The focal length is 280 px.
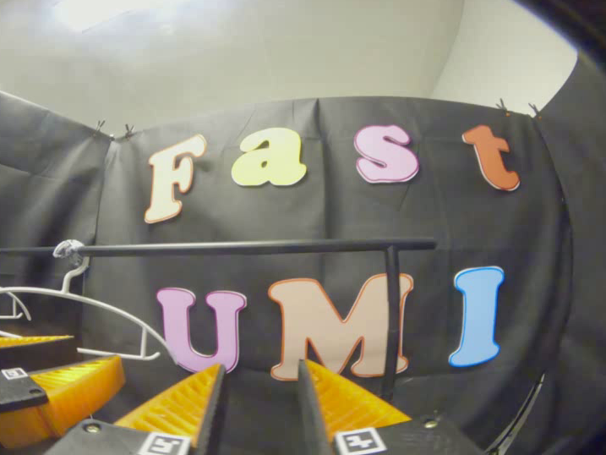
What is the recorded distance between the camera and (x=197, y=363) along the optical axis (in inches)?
25.24

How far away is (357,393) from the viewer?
0.332ft

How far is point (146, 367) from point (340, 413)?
84.3 centimetres

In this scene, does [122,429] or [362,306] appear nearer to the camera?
[122,429]

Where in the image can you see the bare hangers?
(55, 304)

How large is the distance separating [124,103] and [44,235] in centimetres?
91.4

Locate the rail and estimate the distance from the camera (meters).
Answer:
(241, 248), 0.330 meters

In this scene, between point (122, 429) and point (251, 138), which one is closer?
point (122, 429)

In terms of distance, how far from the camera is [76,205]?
76.2 cm

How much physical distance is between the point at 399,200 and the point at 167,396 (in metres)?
0.75

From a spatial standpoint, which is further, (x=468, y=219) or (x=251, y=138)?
(x=251, y=138)

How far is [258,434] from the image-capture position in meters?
0.53

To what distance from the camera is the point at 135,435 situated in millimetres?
48

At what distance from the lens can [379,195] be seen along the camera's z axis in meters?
0.75

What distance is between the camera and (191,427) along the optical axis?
0.07 m

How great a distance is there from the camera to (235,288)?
0.69 metres

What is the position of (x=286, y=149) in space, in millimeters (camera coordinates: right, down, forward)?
(-49, -296, 866)

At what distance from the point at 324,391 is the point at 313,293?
525 mm

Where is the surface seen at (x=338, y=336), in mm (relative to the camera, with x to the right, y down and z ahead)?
(94, 293, 600)
